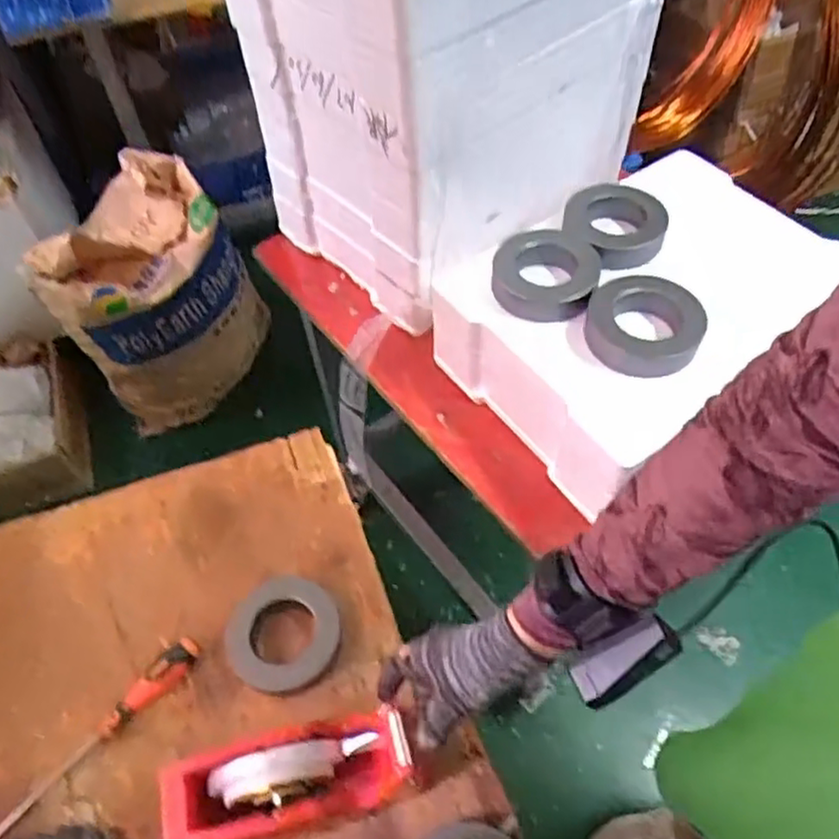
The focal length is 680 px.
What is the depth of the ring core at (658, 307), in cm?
64.3
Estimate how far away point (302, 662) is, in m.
0.633
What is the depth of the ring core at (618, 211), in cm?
72.3
